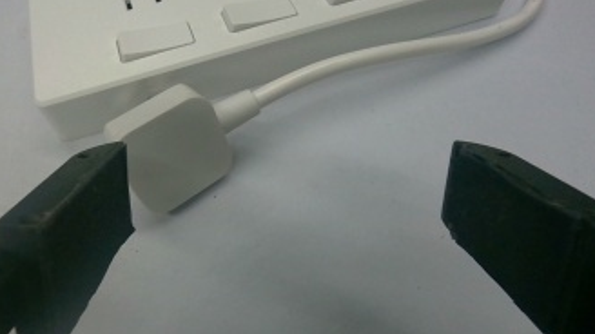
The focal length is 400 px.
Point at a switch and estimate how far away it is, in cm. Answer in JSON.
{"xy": [245, 15], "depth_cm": 16.0}
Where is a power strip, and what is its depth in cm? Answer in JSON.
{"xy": [209, 8], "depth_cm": 16.6}
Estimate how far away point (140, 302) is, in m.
0.128
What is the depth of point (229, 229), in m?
0.140
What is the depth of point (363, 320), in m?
0.122
